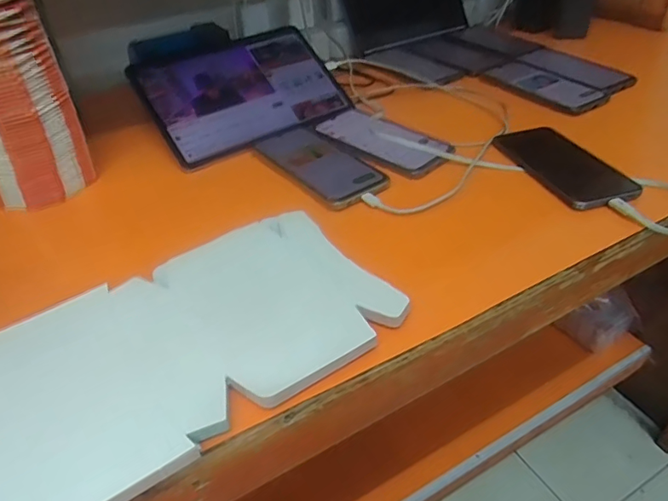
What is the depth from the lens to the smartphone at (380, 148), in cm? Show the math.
Opposite edges: (326, 119), (440, 164)
True size across the view ≈ 14.7 cm
Apparent size = √((440 − 326)² + (164 − 119)²) = 123 px
Focal length ≈ 500 px
Depth = focal length × true size / apparent size = 500 × 14.7 / 123 = 59.8 cm
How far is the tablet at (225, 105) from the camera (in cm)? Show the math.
Opposite edges: (153, 119), (318, 57)
True size across the view ≈ 22.8 cm
Apparent size = √((318 − 153)² + (119 − 57)²) = 176 px
Depth = focal length × true size / apparent size = 500 × 22.8 / 176 = 64.8 cm
